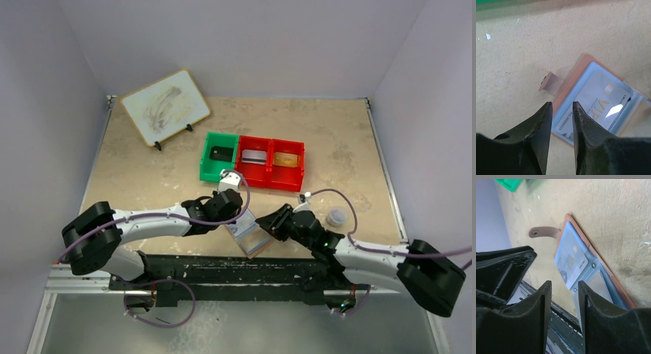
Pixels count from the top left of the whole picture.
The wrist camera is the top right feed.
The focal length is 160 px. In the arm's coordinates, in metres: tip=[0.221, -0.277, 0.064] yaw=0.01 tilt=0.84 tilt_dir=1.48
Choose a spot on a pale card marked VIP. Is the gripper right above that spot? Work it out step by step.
Pale card marked VIP: at (596, 107)
Where the gripper would land: (559, 98)
Gap right in the image ≈ 0.044 m
Gap up in the image ≈ -0.009 m
Image right, in the arm's axes = (cos(yaw), sin(yaw)) = (cos(0.01), sin(0.01)) = (1.000, 0.010)
Image up, in the arm's axes = (-sin(yaw), cos(yaw)) = (-0.010, 1.000)
Move = gap right × image right + gap up × image up = 0.044 × (1.000, 0.010) + (-0.009) × (-0.010, 1.000) = (0.044, -0.009) m
Goal = tip + move = (0.221, -0.277) + (0.044, -0.009) = (0.265, -0.286) m
Distance to move = √(0.044² + (-0.009)²) = 0.045 m
Lined up (within 0.02 m)? 0.045 ≥ 0.02, so no
